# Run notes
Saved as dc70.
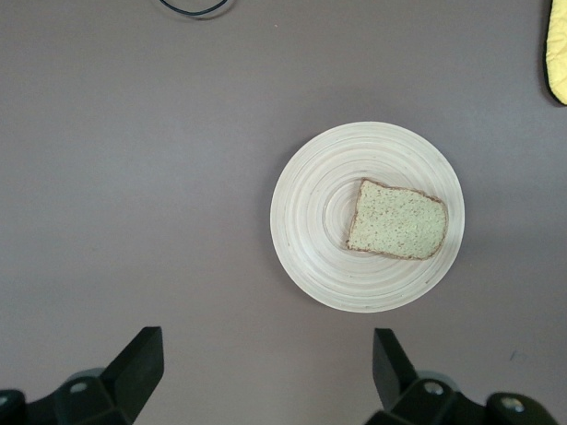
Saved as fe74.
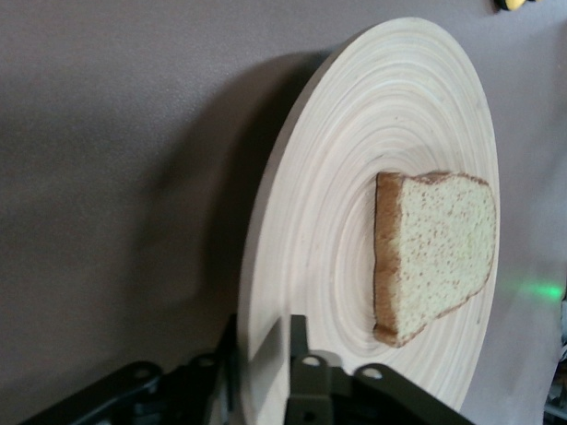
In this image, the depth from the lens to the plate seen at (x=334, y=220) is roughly 0.20 m.
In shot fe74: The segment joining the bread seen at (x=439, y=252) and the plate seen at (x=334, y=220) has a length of 0.11 m.
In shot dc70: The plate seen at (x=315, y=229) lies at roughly 0.59 m from the camera.
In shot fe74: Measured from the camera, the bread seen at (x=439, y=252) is 0.26 m away.
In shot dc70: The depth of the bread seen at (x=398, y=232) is 0.56 m.
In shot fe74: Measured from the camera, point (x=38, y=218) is 0.12 m away.
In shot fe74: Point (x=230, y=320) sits 0.15 m from the camera.
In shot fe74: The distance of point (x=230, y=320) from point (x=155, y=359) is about 0.04 m.
